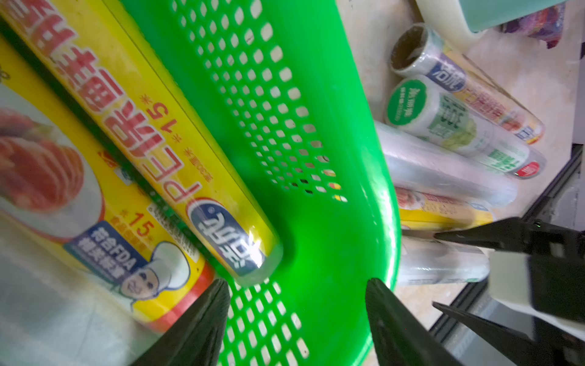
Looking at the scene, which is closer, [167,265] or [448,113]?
[167,265]

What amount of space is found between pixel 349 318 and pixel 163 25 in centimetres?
17.8

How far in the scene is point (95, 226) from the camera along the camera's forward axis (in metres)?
0.085

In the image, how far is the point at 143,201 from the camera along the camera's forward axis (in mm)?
100

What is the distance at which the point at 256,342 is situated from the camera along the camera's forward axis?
0.398 ft

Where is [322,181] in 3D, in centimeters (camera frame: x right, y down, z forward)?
(1.4, 0.2, 10.3)

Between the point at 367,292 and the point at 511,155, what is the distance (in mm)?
304

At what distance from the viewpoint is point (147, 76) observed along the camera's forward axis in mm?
86

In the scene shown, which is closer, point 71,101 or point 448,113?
point 71,101

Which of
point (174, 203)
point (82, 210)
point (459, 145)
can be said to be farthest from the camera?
point (459, 145)

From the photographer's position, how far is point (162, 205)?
11.1 cm

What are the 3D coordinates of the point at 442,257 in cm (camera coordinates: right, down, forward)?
(16.0, 8.3, 22.0)

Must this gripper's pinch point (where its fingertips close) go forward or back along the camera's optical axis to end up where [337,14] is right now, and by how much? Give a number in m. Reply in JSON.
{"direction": "back", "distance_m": 0.029}

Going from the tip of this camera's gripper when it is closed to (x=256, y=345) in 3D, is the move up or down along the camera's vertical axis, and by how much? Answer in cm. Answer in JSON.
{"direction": "down", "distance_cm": 4.3}

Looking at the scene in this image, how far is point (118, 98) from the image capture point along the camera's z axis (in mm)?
83

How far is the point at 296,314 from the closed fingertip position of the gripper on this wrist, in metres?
0.035

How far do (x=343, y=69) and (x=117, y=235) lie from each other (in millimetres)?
113

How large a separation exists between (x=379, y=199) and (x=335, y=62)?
0.055 meters

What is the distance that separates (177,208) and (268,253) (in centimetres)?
5.6

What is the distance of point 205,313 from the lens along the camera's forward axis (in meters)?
0.071

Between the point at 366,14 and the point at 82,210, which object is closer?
the point at 82,210

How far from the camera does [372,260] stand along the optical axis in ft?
0.328

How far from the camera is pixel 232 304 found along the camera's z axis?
136mm

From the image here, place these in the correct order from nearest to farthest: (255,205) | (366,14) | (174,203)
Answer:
(174,203), (255,205), (366,14)

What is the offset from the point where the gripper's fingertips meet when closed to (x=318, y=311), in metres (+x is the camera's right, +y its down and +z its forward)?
(0.013, 0.020, 0.018)

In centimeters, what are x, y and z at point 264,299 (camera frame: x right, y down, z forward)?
(-1.9, 7.5, 13.2)

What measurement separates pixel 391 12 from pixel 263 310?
0.854 ft
